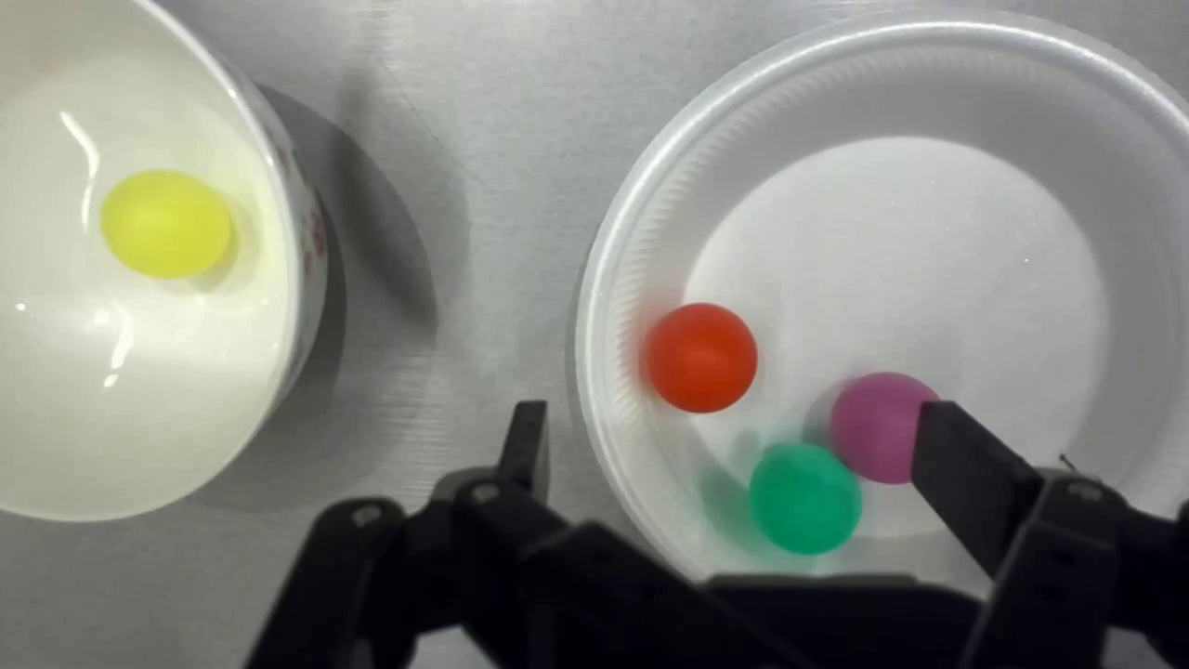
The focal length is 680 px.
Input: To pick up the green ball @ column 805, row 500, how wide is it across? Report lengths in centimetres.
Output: Best guess: 3.8 cm.
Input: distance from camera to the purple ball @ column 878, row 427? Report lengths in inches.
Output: I'd estimate 9.0 in.
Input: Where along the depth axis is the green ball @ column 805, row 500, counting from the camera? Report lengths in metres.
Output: Roughly 0.233 m.
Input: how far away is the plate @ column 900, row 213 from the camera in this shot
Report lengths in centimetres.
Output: About 24.9 cm.
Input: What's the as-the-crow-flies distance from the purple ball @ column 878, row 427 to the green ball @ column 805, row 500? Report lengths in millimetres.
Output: About 35 mm apart.
